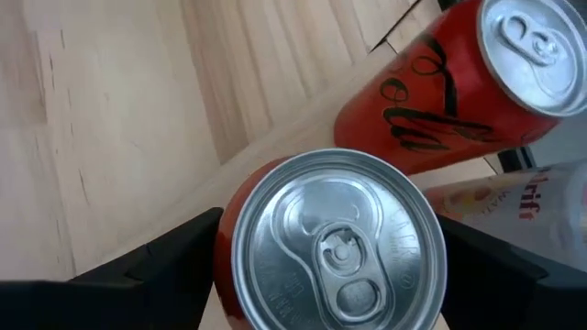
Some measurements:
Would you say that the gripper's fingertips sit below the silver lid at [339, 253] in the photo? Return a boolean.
False
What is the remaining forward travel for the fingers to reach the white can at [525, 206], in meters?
Approximately 0.021 meters
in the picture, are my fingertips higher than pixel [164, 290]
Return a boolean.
True
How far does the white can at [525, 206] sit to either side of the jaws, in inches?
Right: 3.7 inches
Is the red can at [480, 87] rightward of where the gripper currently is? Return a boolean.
True
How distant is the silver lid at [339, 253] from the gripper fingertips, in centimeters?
Approximately 3.4 centimeters
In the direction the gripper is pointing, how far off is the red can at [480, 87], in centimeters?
Approximately 1.0 centimeters
